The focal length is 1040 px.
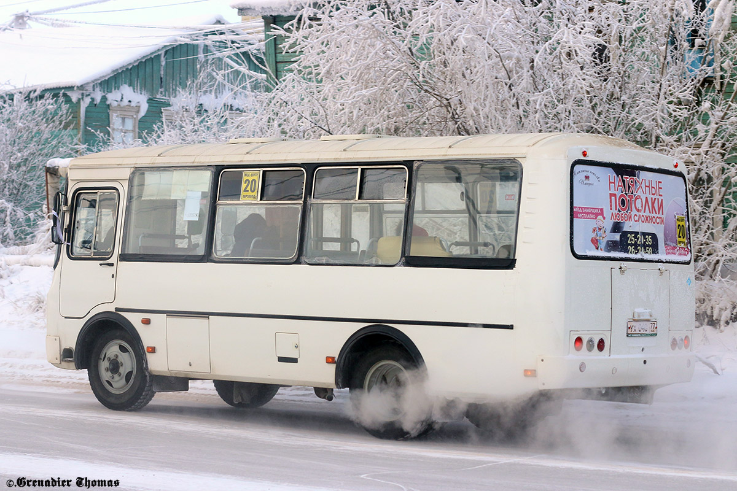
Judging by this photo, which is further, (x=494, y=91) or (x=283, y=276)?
(x=494, y=91)

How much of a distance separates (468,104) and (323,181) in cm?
400

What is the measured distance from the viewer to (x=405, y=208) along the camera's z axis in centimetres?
909

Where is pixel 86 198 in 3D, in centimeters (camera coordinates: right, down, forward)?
(-314, -52, 1159)

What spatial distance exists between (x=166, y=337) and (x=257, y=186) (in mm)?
1852

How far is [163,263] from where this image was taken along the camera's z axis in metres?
10.7

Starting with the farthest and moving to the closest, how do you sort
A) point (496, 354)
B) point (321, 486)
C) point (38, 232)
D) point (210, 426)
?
point (38, 232), point (210, 426), point (496, 354), point (321, 486)

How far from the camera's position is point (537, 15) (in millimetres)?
13367

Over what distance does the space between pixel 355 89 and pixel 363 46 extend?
570 mm

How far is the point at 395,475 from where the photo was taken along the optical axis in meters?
7.36

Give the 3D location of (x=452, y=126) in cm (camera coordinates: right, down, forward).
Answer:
(110, -156, 1359)

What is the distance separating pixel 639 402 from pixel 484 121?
16.9 feet

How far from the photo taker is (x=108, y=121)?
118 ft

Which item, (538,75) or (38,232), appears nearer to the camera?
(538,75)

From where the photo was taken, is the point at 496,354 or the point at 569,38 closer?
the point at 496,354

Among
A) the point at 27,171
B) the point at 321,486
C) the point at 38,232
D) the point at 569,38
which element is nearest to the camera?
the point at 321,486

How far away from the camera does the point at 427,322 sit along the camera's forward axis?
878 cm

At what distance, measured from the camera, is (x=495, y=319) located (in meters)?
8.37

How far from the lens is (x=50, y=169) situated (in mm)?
14312

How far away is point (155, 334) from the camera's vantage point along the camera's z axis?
10672 millimetres

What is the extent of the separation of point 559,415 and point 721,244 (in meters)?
4.33

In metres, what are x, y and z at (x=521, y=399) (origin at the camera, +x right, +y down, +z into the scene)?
(1.22, 1.23, 8.33)

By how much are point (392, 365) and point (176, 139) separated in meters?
11.1
